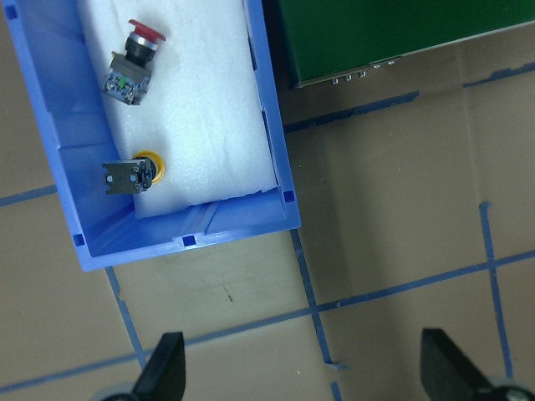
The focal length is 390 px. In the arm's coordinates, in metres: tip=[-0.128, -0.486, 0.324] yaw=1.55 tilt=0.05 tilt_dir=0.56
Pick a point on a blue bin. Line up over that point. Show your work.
Blue bin: at (109, 236)
Where the gripper would land: (279, 234)
Offset right in the image ≈ -0.169 m
Offset up in the image ≈ -0.008 m
Image right, in the arm's axes = (cos(yaw), sin(yaw)) = (cos(1.55), sin(1.55)) = (0.021, 1.000)
Image up, in the arm's axes = (-sin(yaw), cos(yaw)) = (-1.000, 0.021)
Move = offset right × image right + offset up × image up = -0.169 × (0.021, 1.000) + (-0.008) × (-1.000, 0.021) = (0.004, -0.169) m
Target = tip + move = (-0.128, -0.486) + (0.004, -0.169) = (-0.124, -0.655) m
Length of the move = √(0.004² + (-0.169)²) = 0.169 m
Lined up already (within 0.02 m)? 0.169 ≥ 0.02, so no
